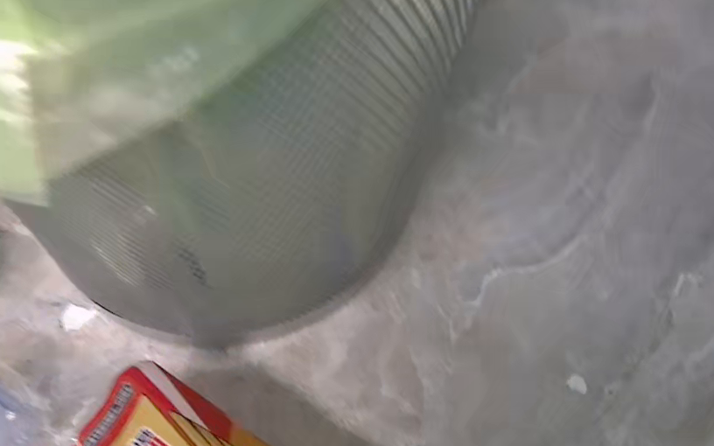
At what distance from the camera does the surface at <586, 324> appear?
Roughly 31.1 cm.
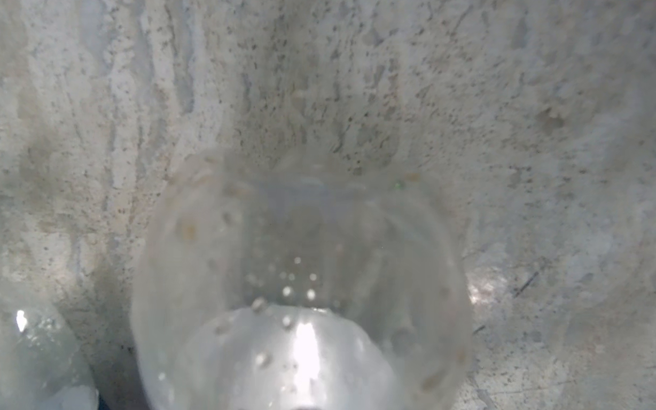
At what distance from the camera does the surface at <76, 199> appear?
Roughly 10.7 cm.
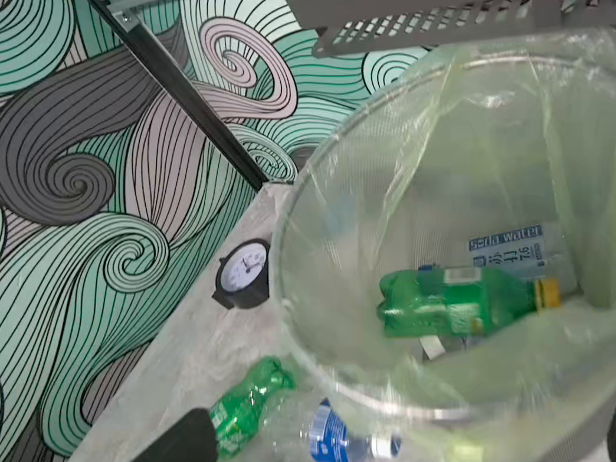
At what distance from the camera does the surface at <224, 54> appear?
Roughly 67.0 cm.
